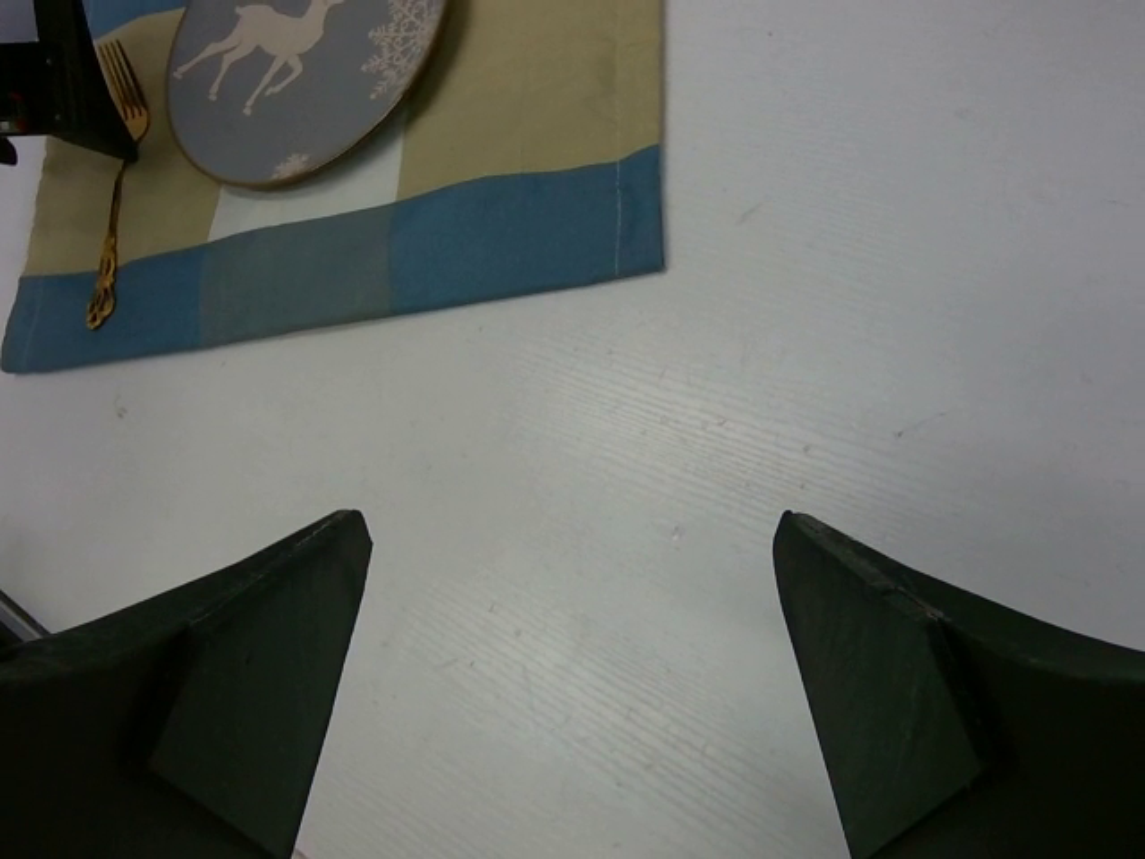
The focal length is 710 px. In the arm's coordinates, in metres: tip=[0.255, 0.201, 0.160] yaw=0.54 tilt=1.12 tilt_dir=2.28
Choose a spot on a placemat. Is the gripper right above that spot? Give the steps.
Placemat: pixel (510, 183)
Spot straight below the gripper: (705, 560)
Offset right in the image ≈ -0.088 m
Offset up in the image ≈ 0.192 m
Image right, in the arm's axes = (cos(yaw), sin(yaw)) = (cos(0.54), sin(0.54)) = (0.858, 0.514)
Image up, in the arm's axes = (-sin(yaw), cos(yaw)) = (-0.514, 0.858)
Move = offset right × image right + offset up × image up = -0.088 × (0.858, 0.514) + 0.192 × (-0.514, 0.858) = (-0.174, 0.120) m
New position = tip + move = (0.255, 0.201) + (-0.174, 0.120) = (0.081, 0.321) m
Distance to move = √((-0.174)² + 0.120²) = 0.211 m
Lined up (within 0.02 m)? 0.211 ≥ 0.02, so no
